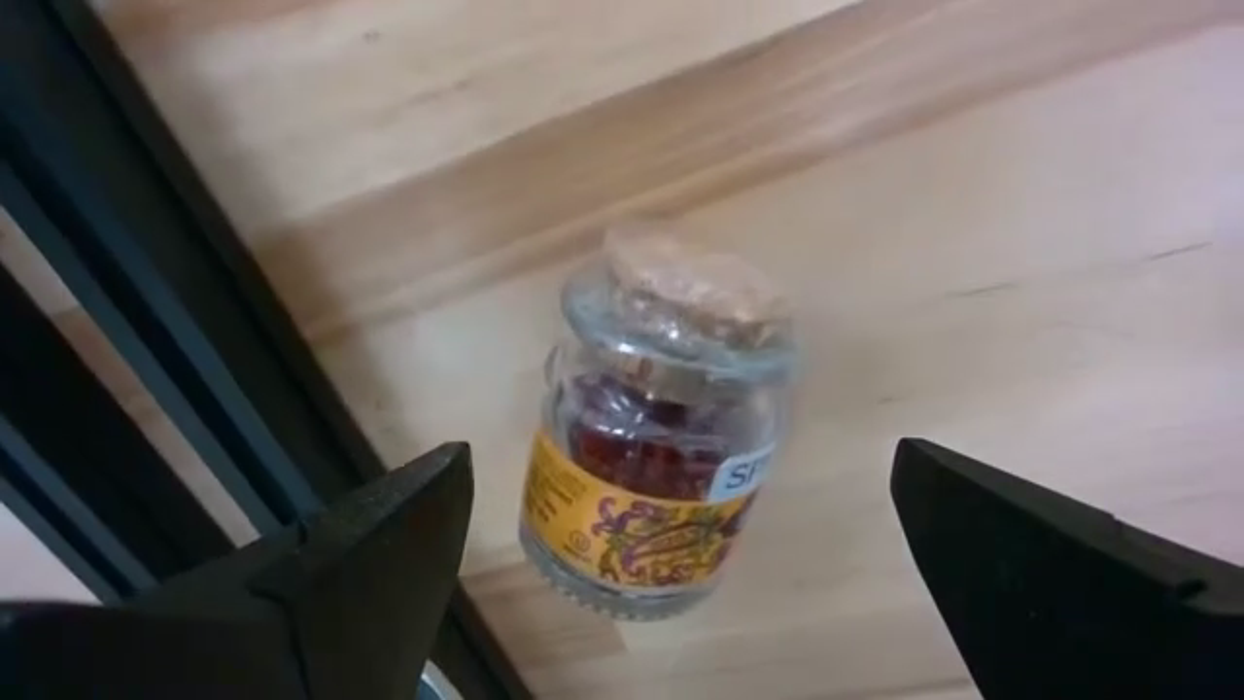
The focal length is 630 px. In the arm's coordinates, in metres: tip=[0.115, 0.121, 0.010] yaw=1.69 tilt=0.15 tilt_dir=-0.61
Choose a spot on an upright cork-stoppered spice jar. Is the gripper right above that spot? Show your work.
Upright cork-stoppered spice jar: at (652, 452)
Where the gripper would land: (685, 465)
Gap right in the picture ≈ -0.005 m
Gap up in the picture ≈ 0.007 m
Picture right, in the arm's axes = (cos(yaw), sin(yaw)) = (cos(1.69), sin(1.69)) = (-0.119, 0.993)
Picture up, in the arm's axes = (-sin(yaw), cos(yaw)) = (-0.993, -0.119)
Move = gap right × picture right + gap up × picture up = -0.005 × (-0.119, 0.993) + 0.007 × (-0.993, -0.119) = (-0.006, -0.006) m
New position = tip + move = (0.115, 0.121) + (-0.006, -0.006) = (0.109, 0.115) m
Length of the move = √((-0.006)² + (-0.006)²) = 0.008 m
Lined up (within 0.02 m)? 0.008 < 0.02, so yes
